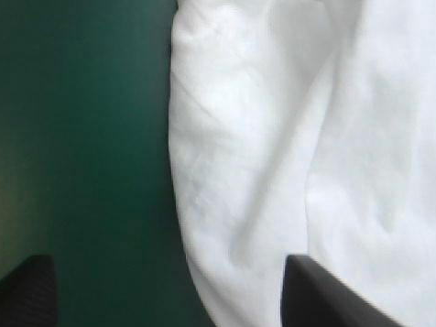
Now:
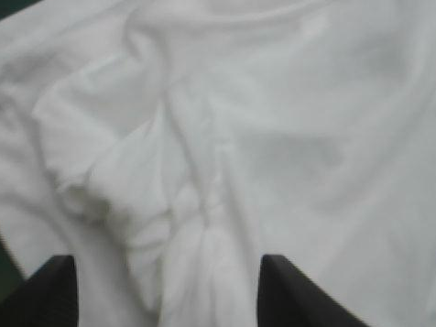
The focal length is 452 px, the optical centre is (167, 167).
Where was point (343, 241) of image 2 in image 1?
out of view
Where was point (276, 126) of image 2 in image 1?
out of view
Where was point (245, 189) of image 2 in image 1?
out of view
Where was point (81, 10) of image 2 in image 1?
out of view
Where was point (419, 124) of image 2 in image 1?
out of view
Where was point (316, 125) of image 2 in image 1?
out of view
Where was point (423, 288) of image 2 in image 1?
out of view
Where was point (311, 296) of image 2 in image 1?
on the gripper
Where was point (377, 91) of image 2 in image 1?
out of view
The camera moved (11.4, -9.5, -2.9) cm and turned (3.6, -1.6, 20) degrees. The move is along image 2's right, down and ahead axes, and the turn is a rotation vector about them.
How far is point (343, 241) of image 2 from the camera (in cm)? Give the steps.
Same point in image 1: out of view, so can't triangulate
Depth by eye ≈ 24.3 cm
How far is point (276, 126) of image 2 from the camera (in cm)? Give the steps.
Same point in image 1: out of view, so can't triangulate
Depth by eye ≈ 24.0 cm
